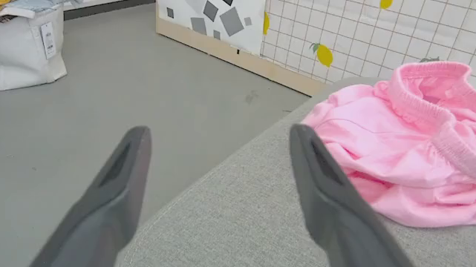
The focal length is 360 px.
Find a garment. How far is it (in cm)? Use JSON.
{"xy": [413, 134], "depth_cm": 30.5}
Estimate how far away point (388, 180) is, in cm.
28.6
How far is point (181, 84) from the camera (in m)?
1.296
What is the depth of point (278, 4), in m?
1.186
